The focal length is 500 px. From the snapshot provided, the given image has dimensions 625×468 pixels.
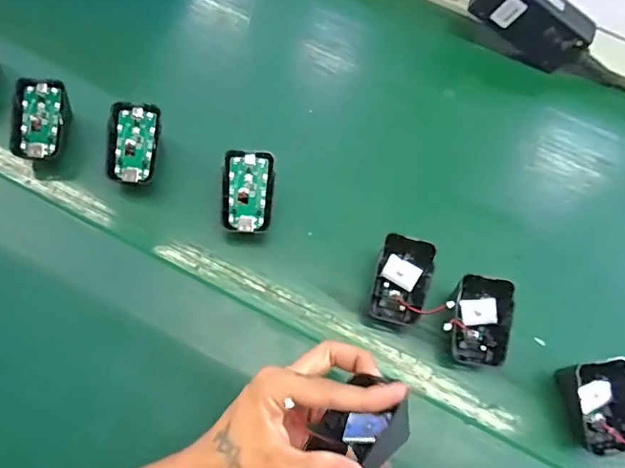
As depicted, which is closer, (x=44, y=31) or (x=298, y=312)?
(x=298, y=312)

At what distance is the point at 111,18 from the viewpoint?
0.661 m

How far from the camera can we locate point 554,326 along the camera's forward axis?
0.644m

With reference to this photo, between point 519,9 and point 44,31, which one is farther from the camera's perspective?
point 44,31

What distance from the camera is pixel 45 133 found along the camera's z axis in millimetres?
423

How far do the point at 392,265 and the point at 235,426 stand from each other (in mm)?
190

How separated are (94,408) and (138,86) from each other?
1.710 ft

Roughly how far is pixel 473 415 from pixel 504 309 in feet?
0.284

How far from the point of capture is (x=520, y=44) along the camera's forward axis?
53.9cm

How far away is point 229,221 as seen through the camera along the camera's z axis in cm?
41.5

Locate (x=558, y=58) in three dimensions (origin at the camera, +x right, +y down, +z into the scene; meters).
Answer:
(0.248, -0.176, 0.533)

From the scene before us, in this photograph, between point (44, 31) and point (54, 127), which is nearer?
point (54, 127)

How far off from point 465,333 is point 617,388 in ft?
0.382

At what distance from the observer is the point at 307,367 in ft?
1.080

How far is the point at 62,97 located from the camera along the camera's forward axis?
0.440 m

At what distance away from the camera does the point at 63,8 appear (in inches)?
23.83

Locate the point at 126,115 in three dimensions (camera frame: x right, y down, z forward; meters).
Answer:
(-0.162, -0.102, 0.433)

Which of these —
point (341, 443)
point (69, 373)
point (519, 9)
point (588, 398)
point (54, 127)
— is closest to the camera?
point (341, 443)

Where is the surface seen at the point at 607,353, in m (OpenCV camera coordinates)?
(0.341, 0.141, 0.592)

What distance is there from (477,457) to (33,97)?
472mm

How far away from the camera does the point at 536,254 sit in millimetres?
662

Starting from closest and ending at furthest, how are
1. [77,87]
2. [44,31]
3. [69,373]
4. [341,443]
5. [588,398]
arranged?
[341,443]
[588,398]
[44,31]
[77,87]
[69,373]

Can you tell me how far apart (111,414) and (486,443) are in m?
0.670
